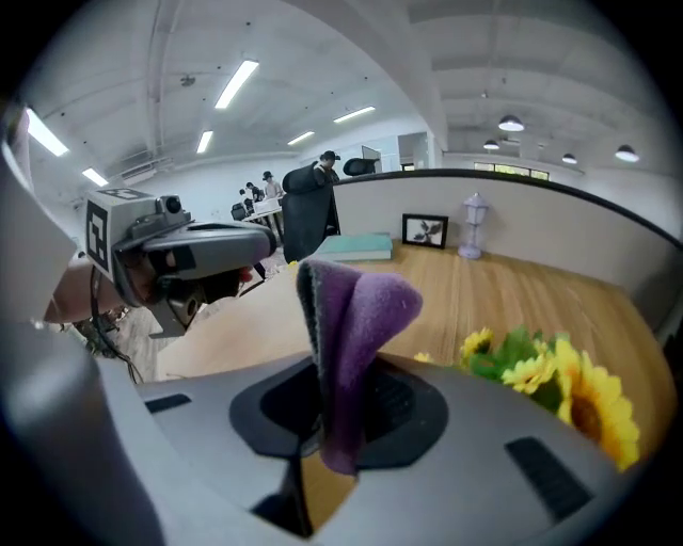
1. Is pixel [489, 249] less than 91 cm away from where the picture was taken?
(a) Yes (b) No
a
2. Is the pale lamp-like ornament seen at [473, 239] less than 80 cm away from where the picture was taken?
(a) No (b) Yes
b
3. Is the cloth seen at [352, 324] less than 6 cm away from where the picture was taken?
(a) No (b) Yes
a
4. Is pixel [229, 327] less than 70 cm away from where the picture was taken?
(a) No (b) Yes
b
